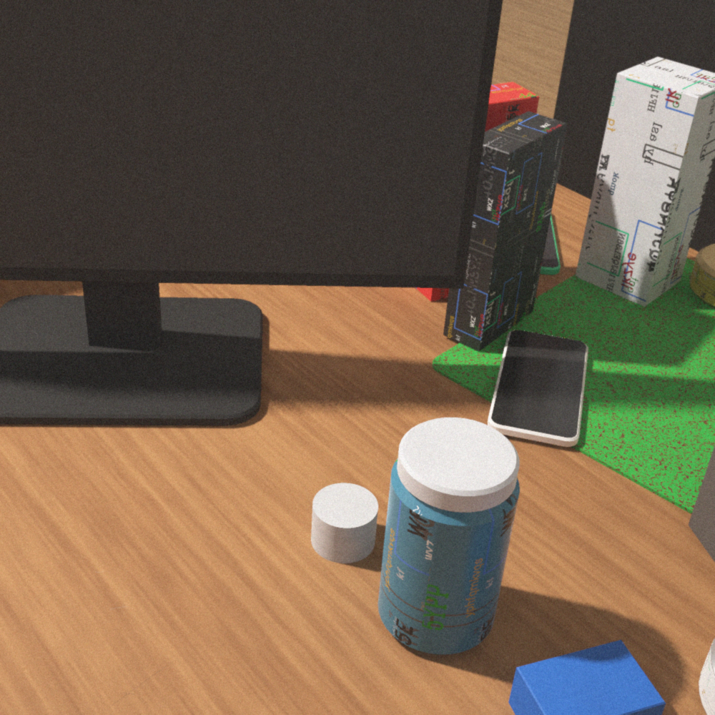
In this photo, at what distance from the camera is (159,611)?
599mm

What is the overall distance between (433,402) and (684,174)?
299mm

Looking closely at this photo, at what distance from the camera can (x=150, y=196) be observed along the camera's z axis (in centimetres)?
72.5

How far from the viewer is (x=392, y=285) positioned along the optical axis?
0.78m

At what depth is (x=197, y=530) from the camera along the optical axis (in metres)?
0.66

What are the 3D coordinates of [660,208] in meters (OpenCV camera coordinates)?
(0.262, -0.129, 0.872)

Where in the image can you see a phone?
[540,388]

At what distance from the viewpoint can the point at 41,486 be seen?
2.237ft

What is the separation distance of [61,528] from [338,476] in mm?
188

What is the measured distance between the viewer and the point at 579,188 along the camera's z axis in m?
2.50

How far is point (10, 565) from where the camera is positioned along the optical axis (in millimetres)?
622

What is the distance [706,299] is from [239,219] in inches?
17.74

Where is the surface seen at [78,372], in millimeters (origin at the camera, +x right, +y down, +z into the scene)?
(-214, 12, 774)

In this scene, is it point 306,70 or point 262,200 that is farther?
point 262,200

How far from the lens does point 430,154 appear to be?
720 mm

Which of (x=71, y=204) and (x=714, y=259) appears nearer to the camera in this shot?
(x=71, y=204)

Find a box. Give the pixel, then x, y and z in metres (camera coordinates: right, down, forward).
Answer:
(507, 229), at (0.118, -0.101, 0.792)

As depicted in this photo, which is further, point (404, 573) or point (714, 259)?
point (714, 259)

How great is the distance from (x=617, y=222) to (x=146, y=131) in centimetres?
43.5
